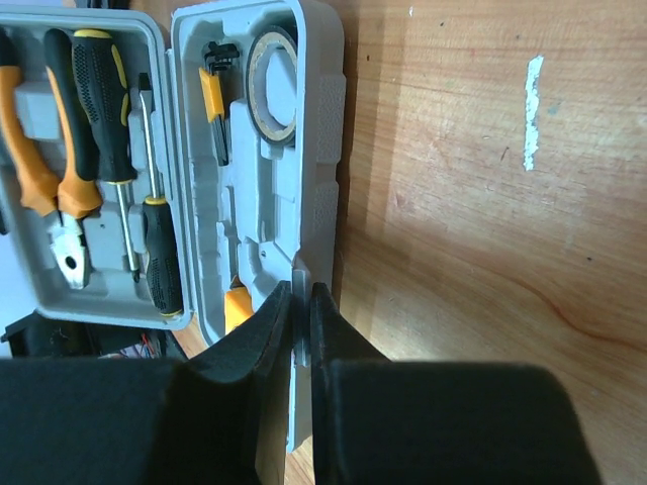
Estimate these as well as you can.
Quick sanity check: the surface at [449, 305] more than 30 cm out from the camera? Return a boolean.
false
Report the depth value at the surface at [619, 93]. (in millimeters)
78 mm
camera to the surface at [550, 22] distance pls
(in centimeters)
9 cm
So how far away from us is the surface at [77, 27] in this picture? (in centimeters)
21 cm
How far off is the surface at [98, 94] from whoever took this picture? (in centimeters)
21 cm
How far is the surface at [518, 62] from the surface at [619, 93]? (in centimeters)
2 cm
